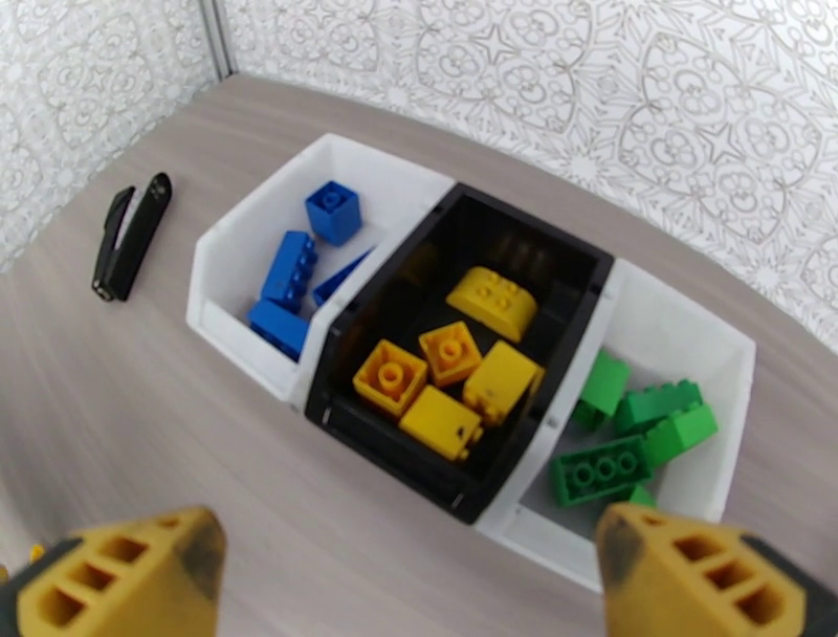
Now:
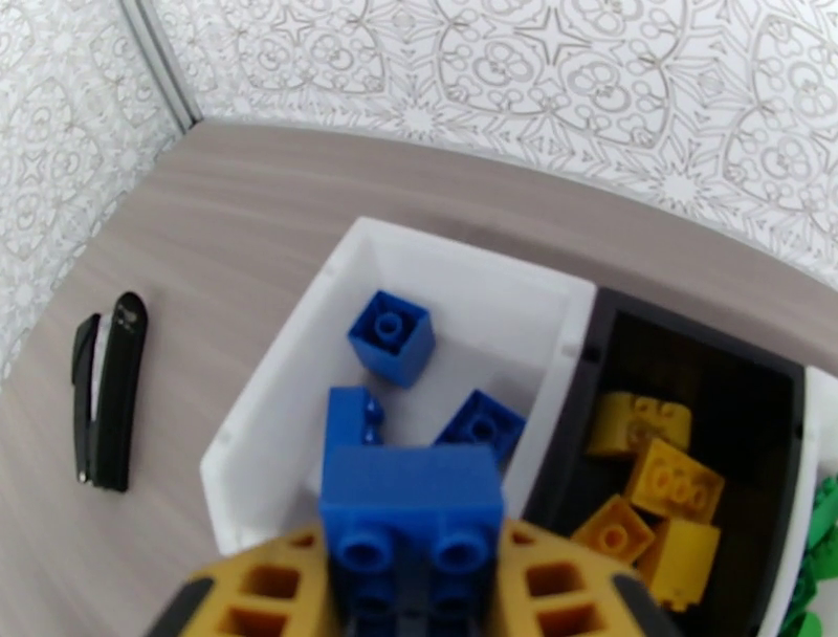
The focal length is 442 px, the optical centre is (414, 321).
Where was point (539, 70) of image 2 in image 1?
[483, 68]
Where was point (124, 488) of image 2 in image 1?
[124, 299]
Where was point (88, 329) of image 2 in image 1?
[125, 195]
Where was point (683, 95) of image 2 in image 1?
[586, 93]
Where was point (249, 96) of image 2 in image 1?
[278, 60]
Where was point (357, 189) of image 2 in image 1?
[340, 134]
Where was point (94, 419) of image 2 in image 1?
[117, 249]
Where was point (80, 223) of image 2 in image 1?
[123, 132]
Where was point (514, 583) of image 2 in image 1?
on the gripper
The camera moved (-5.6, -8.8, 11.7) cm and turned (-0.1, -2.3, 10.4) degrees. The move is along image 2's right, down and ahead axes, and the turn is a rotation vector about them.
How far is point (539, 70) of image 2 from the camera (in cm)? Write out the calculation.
Same point in image 1: (483, 68)
Lens distortion: too large to triangulate
Depth by eye ≈ 28.3 cm
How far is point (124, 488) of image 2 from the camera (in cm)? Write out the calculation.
Same point in image 1: (124, 299)
Lens distortion: too large to triangulate
Depth by eye ≈ 22.9 cm
